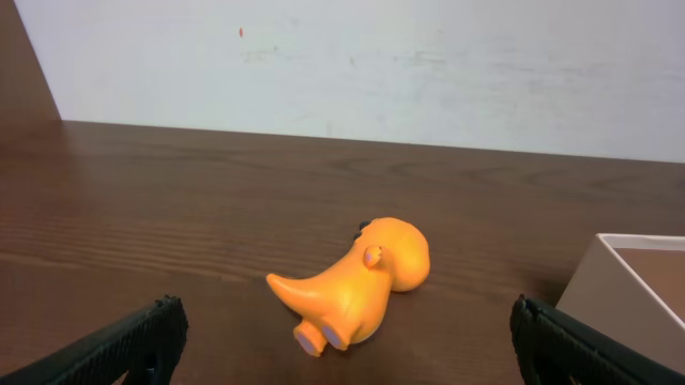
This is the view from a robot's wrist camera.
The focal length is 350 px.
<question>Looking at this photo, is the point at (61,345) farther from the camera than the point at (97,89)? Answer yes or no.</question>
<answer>No</answer>
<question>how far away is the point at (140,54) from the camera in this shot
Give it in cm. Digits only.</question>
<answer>56.1</answer>
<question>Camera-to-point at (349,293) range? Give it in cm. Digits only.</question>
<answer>23.9</answer>
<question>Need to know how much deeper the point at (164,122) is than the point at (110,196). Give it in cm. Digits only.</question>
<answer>19.0</answer>
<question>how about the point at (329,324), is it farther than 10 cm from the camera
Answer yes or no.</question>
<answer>Yes</answer>
